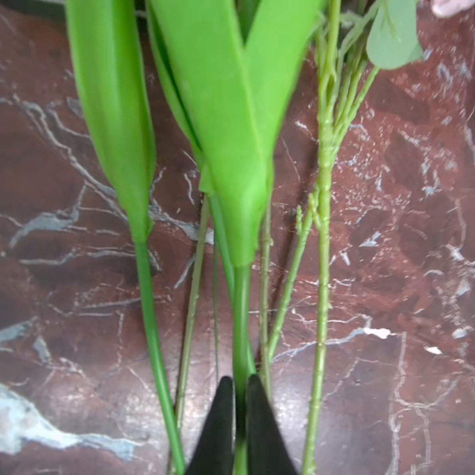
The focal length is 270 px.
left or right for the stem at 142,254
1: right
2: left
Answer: 2: left
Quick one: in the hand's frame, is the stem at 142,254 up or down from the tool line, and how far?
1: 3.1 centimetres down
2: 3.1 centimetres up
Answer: 2: 3.1 centimetres up
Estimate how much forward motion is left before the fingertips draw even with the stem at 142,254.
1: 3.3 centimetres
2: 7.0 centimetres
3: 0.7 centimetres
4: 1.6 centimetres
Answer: 1: 3.3 centimetres
